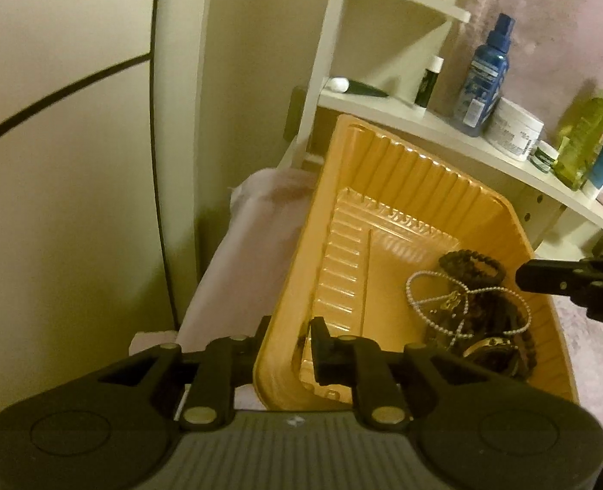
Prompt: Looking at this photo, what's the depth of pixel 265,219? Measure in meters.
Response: 0.287 m

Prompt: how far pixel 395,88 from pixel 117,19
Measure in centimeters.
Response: 33.1 cm

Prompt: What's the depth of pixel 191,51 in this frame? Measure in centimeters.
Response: 31.9 cm

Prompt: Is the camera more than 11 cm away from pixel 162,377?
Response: no

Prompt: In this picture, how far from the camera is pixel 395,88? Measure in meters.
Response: 0.351 m

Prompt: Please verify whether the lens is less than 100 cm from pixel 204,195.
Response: yes

